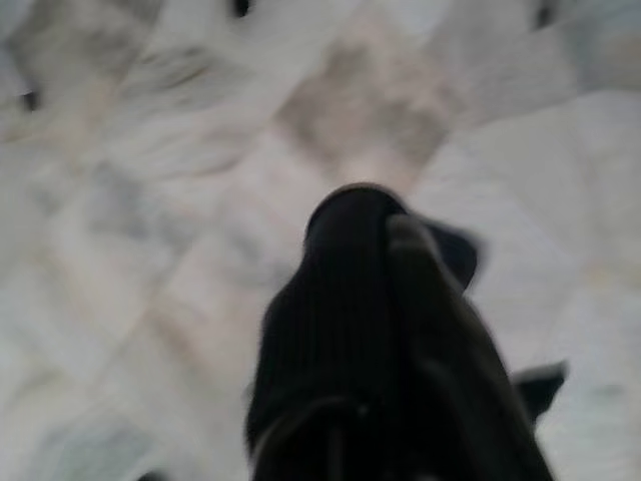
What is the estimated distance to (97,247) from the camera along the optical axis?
0.74m

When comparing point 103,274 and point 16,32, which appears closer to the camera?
point 103,274

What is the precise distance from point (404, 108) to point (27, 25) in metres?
0.83

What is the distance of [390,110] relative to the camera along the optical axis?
76.9 centimetres

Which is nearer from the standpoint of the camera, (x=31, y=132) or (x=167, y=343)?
(x=167, y=343)

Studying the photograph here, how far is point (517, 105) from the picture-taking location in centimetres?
78.1

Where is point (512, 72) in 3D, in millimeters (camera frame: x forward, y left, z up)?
(802, -380, 322)

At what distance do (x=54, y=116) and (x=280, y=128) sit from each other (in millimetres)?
464

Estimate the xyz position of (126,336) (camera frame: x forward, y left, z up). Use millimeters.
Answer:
(676, 324, -168)

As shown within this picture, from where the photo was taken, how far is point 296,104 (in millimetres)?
793

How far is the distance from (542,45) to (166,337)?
906mm

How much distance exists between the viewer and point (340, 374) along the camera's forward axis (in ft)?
0.28

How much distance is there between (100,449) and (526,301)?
27.91 inches

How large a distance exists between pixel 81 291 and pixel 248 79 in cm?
51.0

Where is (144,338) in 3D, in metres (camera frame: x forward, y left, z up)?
(0.669, 0.291, -0.170)

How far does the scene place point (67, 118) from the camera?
0.81 meters

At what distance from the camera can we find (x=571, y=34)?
828 mm

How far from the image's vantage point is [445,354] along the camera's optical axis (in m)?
0.10

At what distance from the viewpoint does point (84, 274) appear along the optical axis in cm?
73.2

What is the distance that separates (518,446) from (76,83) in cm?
99.5
